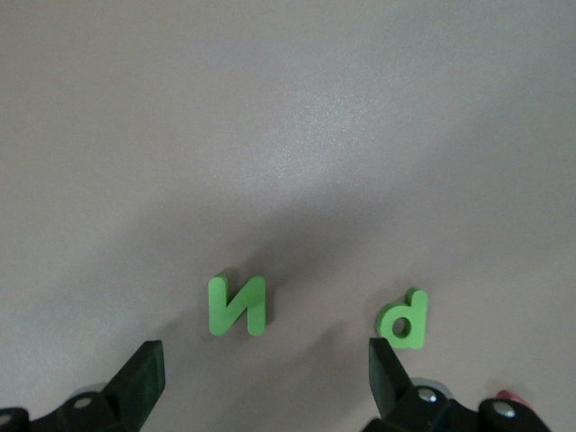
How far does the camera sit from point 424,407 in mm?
98

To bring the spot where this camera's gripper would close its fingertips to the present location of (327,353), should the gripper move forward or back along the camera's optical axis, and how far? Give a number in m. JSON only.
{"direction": "forward", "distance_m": 0.029}

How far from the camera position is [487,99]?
7.32 inches

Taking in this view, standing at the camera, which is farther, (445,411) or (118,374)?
(118,374)

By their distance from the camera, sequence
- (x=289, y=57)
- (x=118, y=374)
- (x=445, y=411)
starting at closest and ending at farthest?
(x=445, y=411)
(x=118, y=374)
(x=289, y=57)

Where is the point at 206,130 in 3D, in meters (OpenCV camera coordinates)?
(-0.044, -0.046, 0.184)

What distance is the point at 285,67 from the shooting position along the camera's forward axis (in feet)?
0.601

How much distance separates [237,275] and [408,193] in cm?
10.3

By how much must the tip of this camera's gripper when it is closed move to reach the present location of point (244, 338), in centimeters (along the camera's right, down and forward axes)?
(-1.4, 0.7, 2.8)

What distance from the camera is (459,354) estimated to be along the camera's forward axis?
194mm

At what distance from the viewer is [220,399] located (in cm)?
19.3

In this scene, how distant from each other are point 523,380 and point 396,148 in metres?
0.150

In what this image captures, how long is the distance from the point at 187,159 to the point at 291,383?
0.445ft

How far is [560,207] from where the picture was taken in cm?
19.0

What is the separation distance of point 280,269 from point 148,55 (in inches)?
5.24

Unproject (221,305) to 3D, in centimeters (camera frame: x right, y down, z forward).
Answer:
(-3.6, 4.7, 18.4)

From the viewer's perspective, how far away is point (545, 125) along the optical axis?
0.187m

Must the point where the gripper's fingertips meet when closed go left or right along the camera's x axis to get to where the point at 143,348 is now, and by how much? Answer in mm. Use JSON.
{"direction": "left", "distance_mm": 47}

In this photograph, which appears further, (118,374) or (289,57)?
(289,57)

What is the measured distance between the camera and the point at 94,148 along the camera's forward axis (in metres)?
0.184

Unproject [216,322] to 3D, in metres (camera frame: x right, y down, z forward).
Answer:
(-0.039, 0.056, 0.185)

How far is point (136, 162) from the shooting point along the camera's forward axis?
0.606 ft

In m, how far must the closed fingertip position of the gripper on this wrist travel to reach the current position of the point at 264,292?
0.029

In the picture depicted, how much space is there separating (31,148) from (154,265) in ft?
0.293

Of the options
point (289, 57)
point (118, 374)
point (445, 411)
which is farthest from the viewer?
point (289, 57)

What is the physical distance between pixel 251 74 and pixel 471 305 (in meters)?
0.174

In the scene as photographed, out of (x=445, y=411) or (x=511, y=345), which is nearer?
(x=445, y=411)
